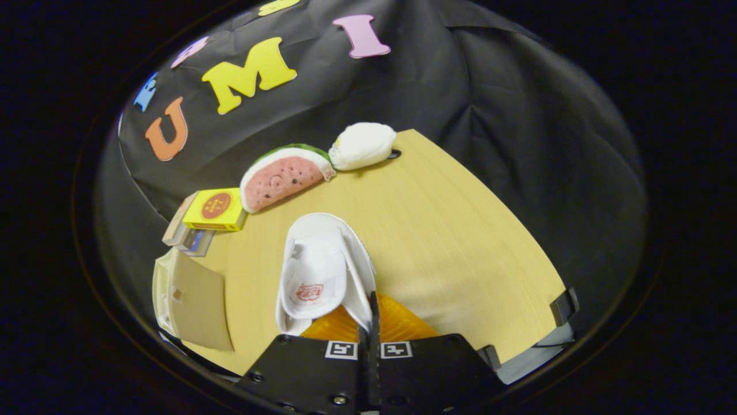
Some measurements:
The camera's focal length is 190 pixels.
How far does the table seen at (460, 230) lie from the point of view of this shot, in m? roughly 0.326 metres
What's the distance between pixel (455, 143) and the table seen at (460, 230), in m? roughly 0.763 metres
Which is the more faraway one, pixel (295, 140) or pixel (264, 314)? pixel (295, 140)
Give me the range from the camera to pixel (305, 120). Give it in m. roughly 0.603 metres
